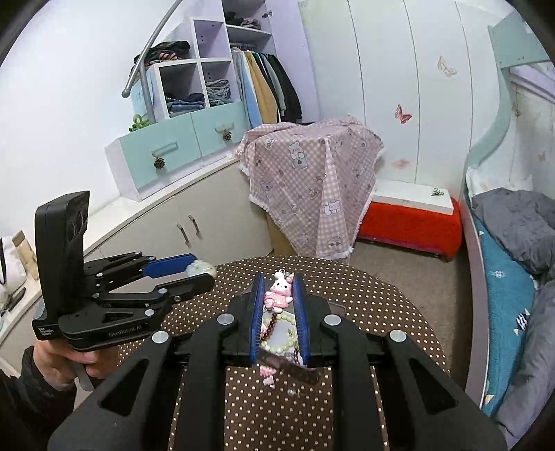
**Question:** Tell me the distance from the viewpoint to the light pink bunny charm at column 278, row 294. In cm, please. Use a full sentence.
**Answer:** The light pink bunny charm at column 278, row 294 lies at roughly 12.2 cm from the camera.

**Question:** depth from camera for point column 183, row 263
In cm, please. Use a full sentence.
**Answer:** The camera is separated from point column 183, row 263 by 20.8 cm.

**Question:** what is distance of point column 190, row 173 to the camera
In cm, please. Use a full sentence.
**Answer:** In camera coordinates, point column 190, row 173 has a depth of 95.5 cm.

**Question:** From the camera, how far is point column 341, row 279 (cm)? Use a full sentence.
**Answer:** Looking through the camera, point column 341, row 279 is about 36.3 cm away.

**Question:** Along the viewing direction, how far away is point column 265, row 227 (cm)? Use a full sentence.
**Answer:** By my estimate, point column 265, row 227 is 134.4 cm from the camera.

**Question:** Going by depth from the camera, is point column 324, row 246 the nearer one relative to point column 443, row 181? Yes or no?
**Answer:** Yes.

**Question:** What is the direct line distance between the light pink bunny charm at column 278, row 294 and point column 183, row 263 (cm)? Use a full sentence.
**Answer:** The distance of the light pink bunny charm at column 278, row 294 from point column 183, row 263 is about 13.1 cm.

